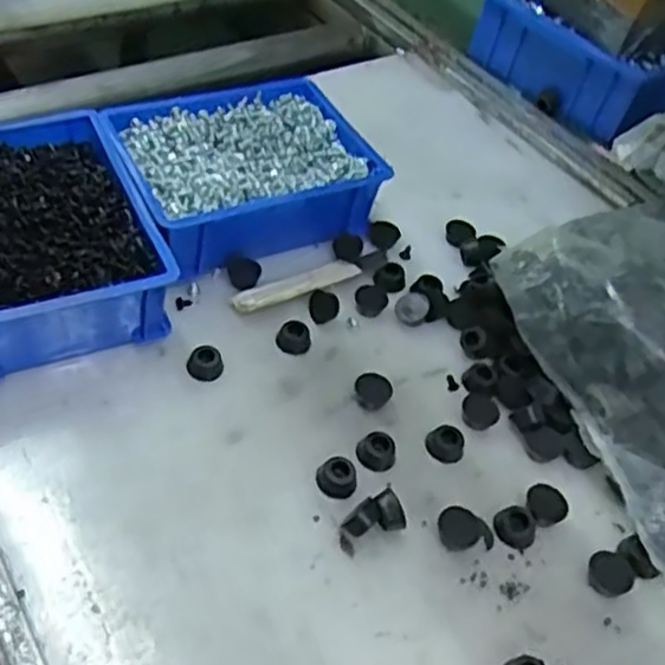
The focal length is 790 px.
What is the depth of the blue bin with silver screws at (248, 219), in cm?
65.2
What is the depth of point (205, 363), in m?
0.531
